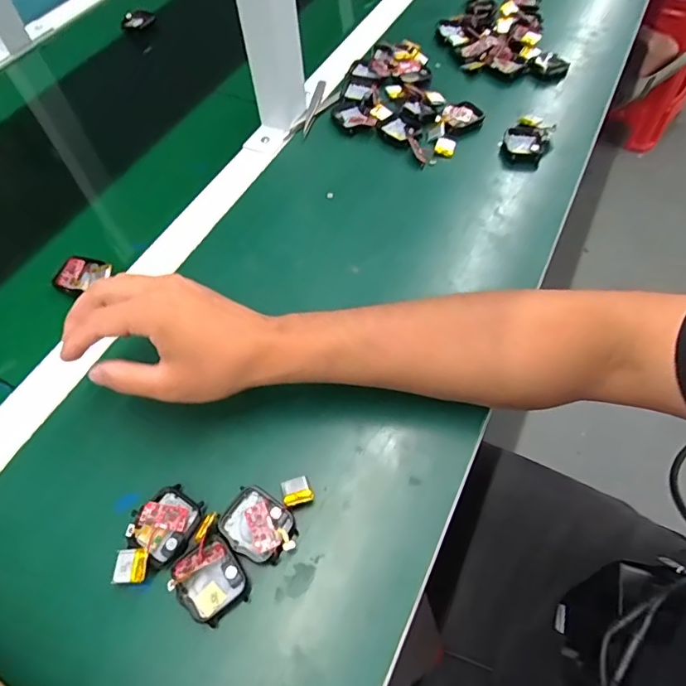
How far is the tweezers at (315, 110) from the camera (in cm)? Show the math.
Opposite edges: (323, 80), (287, 139)
Actual size parallel to the image plane ≈ 7.8 cm
Apparent size = √((323 − 287)² + (139 − 80)²) = 69 px
Focal length ≈ 490 px
Depth = focal length × actual size / apparent size = 490 × 7.8 / 69 = 55.4 cm
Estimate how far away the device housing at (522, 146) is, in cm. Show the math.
Opposite edges: (500, 147), (549, 147)
Actual size parallel to the image plane ≈ 5.2 cm
Apparent size = 549 − 500 = 49 px
Depth = focal length × actual size / apparent size = 490 × 5.2 / 49 = 52.0 cm
